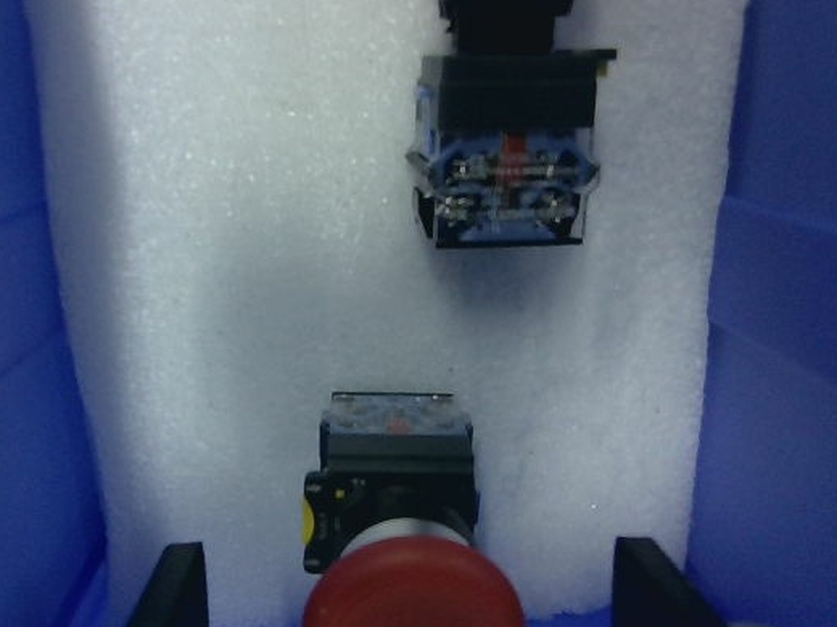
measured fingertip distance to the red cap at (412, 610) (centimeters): 4
